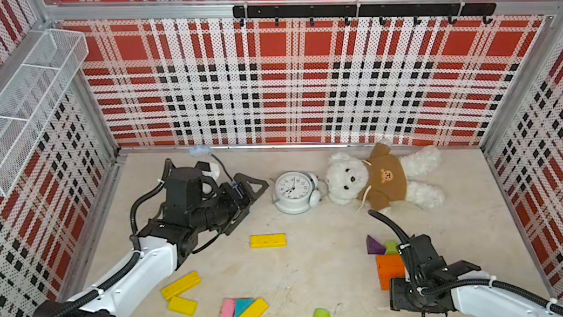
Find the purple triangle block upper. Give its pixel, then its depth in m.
(373, 248), 0.997 m
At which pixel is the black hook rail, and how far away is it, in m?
(453, 11), 0.906 m
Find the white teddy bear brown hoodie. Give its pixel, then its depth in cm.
(387, 175), 106.3 cm
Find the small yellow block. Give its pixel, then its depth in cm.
(181, 306), 90.7 cm
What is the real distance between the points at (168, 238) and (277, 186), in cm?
49.7
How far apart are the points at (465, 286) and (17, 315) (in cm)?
87.7
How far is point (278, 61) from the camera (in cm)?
105.7
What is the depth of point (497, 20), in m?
0.954
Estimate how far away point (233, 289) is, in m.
0.947
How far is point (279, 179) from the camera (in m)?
1.088
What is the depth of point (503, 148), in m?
1.192
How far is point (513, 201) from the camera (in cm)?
114.9
